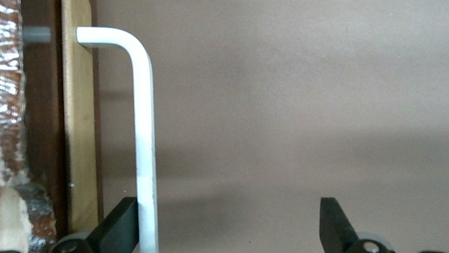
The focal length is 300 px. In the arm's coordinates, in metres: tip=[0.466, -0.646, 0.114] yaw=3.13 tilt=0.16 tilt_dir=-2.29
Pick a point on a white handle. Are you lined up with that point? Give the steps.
White handle: pixel (143, 151)
Where the gripper would land: (226, 177)
Gap right in the image ≈ -0.040 m
Gap up in the image ≈ 0.042 m
Image right, in the arm's axes = (cos(yaw), sin(yaw)) = (cos(3.13), sin(3.13)) = (-1.000, 0.012)
Image up, in the arm's axes = (-sin(yaw), cos(yaw)) = (-0.012, -1.000)
Move = gap right × image right + gap up × image up = -0.040 × (-1.000, 0.012) + 0.042 × (-0.012, -1.000) = (0.039, -0.042) m
Target = tip + move = (0.466, -0.646) + (0.039, -0.042) = (0.505, -0.688) m
Distance to move = √(0.039² + (-0.042)²) = 0.057 m
Lined up (within 0.02 m)? 0.057 ≥ 0.02, so no
